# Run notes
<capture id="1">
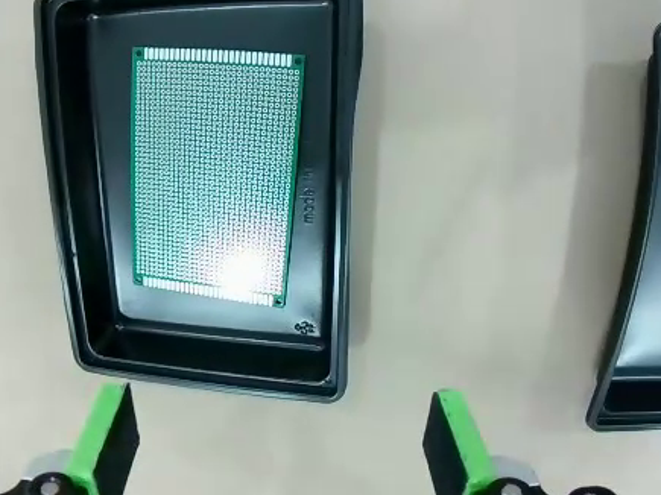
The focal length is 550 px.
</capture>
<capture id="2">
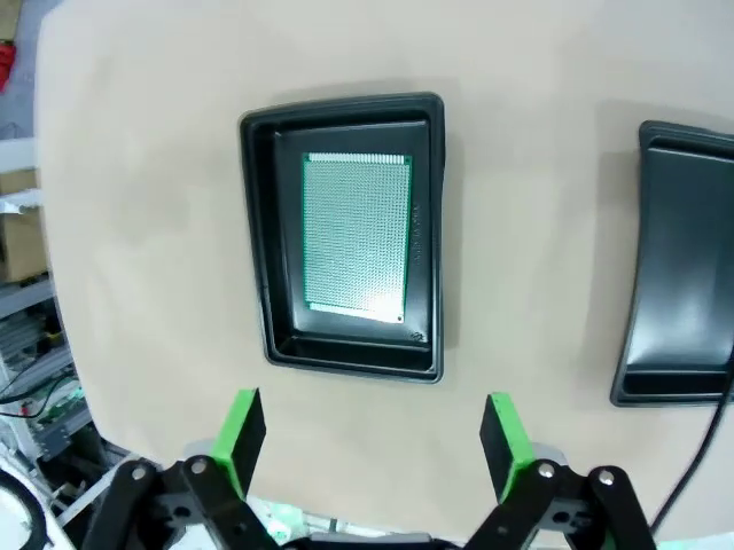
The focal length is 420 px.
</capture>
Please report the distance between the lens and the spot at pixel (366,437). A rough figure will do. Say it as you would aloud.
three hundred forty-three millimetres
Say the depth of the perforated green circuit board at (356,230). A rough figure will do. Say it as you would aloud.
two hundred ninety-two millimetres
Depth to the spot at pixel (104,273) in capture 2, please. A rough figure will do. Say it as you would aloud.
three hundred eighty-three millimetres
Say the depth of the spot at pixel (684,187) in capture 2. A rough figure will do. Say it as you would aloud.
two hundred fifteen millimetres
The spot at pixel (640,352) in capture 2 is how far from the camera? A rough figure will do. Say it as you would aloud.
two hundred fifty-four millimetres
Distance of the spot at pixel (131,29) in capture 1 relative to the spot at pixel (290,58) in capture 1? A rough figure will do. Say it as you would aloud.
seventy-six millimetres
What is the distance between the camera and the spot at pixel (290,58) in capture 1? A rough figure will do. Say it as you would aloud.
two hundred twenty-four millimetres
